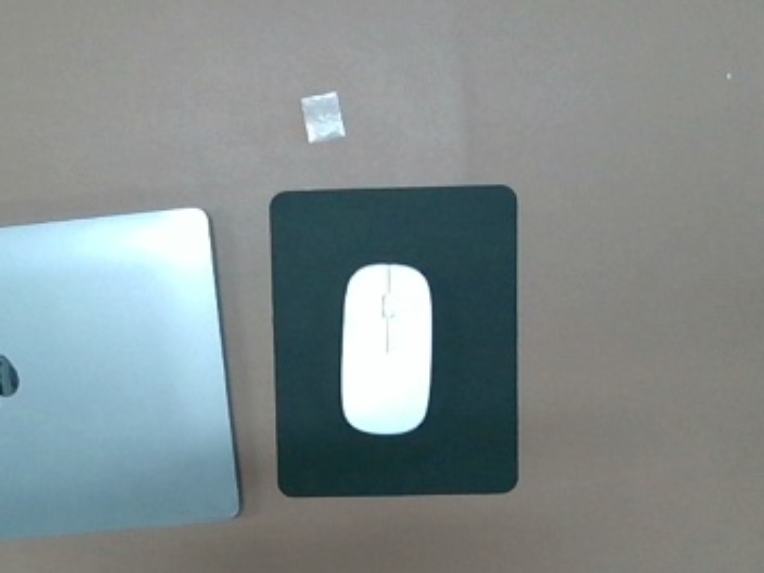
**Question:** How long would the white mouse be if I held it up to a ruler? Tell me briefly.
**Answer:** I'd guess 0.113 m.

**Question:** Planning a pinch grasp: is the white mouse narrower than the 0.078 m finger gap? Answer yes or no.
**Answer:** yes

